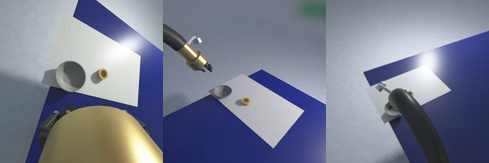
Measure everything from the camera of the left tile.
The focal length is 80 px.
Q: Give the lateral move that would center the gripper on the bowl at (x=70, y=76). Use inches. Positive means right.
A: -1.8
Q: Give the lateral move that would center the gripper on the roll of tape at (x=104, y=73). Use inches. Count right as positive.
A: 4.0
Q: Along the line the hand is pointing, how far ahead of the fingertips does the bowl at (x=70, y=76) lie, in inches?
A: 8.0
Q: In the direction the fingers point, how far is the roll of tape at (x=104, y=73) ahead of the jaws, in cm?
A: 26.5
